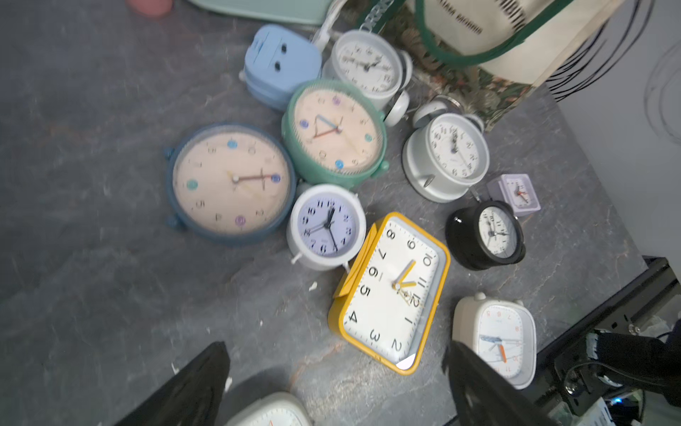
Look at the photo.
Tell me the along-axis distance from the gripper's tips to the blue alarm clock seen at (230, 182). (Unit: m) ~0.176 m
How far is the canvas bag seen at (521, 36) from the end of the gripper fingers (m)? ~0.371 m
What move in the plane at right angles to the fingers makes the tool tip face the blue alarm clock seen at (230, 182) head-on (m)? left: 0.113 m, then up: 0.004 m
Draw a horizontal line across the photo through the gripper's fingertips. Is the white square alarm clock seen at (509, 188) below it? no
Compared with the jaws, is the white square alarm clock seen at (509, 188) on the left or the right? right
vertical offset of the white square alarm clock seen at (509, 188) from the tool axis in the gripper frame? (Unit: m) down: 0.044 m
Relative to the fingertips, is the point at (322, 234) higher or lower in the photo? higher
